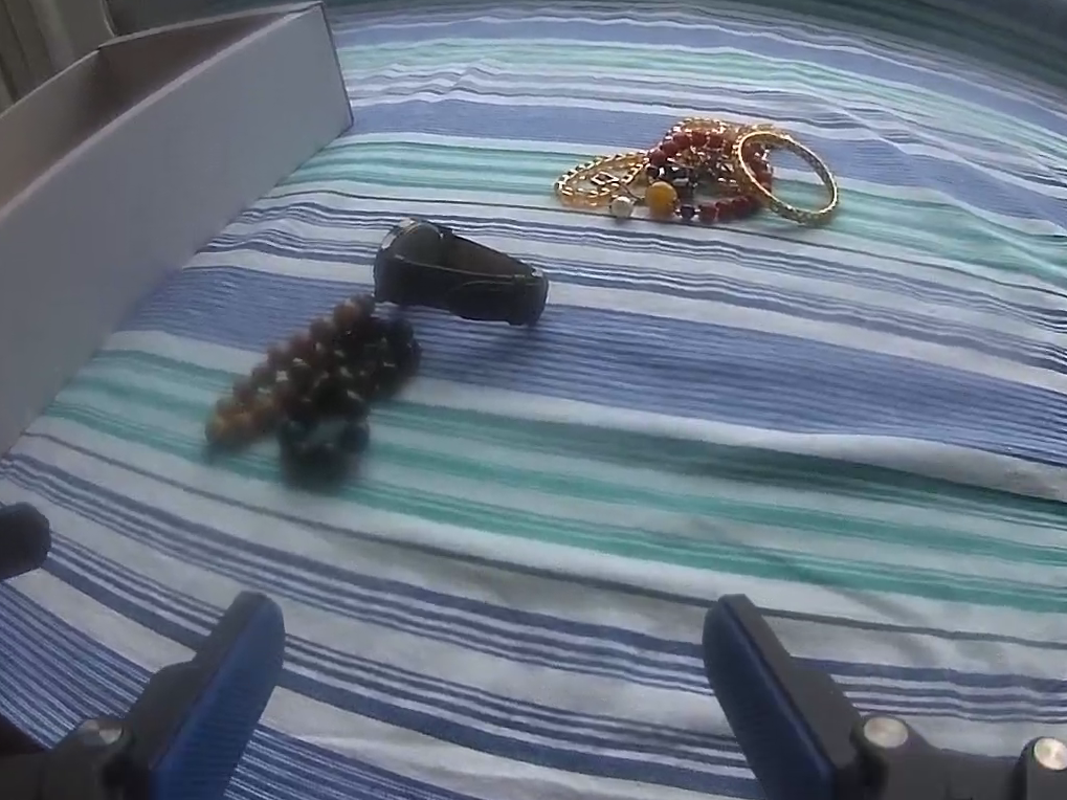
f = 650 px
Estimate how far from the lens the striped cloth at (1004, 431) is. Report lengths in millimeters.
203mm, roughly.
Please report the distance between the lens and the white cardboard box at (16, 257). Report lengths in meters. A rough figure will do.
0.24m from the camera.
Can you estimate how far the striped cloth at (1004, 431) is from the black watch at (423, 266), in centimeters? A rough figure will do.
~25cm
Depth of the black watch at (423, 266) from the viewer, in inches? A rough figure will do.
10in, roughly.
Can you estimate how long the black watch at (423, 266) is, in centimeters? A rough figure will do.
around 7cm
